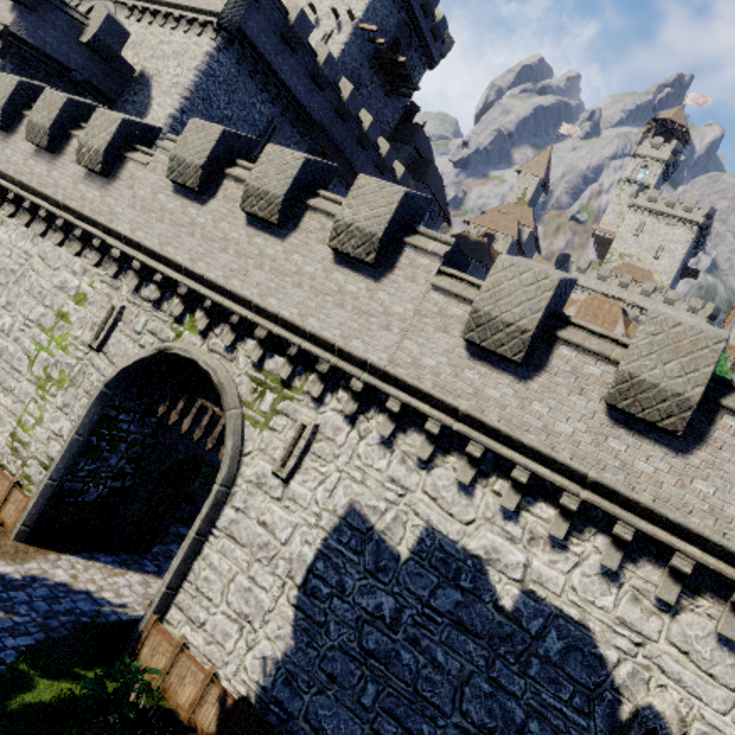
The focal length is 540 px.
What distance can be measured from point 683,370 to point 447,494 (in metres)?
4.99

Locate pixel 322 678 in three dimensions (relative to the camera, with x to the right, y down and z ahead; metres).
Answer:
(-0.84, 6.20, 11.04)

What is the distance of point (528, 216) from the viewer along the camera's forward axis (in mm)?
64542

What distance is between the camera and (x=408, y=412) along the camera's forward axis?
38.1 feet

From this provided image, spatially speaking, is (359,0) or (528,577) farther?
(359,0)

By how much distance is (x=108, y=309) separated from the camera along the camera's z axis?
1614cm

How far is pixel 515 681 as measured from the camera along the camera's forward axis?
31.1ft

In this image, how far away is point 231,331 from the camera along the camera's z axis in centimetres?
1403

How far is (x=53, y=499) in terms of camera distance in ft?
51.9

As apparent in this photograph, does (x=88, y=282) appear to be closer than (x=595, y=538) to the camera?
No

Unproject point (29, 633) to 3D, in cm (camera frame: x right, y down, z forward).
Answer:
(-708, 562, 1241)

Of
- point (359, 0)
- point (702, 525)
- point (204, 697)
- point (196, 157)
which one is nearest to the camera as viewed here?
point (702, 525)

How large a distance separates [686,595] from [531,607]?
8.63ft

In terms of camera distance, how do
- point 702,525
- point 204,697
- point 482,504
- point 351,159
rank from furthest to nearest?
point 351,159 > point 204,697 > point 482,504 > point 702,525

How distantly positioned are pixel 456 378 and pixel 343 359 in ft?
8.91

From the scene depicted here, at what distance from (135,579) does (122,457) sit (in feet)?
11.4

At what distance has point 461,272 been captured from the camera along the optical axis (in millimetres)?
12470

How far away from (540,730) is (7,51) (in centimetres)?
3401

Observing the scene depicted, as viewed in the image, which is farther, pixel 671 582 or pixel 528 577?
pixel 528 577

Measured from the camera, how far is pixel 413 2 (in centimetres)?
4349

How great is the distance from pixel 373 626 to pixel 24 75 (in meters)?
30.0

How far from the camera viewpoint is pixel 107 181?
17.1 meters

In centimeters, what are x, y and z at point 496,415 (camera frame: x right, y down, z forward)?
(252, 93, 1024)
